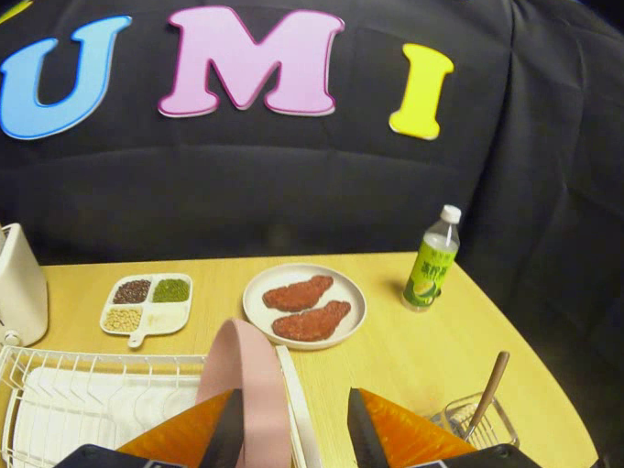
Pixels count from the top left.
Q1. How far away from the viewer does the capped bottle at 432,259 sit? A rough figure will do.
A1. Its depth is about 439 millimeters.

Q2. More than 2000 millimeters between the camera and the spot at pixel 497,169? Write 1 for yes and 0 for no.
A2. 0

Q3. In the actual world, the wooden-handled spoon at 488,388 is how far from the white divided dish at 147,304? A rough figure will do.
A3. About 487 millimeters.

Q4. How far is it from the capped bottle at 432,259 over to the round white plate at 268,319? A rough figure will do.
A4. That's roughly 271 millimeters.

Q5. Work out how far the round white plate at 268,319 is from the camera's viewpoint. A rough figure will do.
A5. 425 millimeters.

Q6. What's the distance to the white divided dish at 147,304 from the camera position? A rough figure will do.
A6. It's about 415 millimeters away.

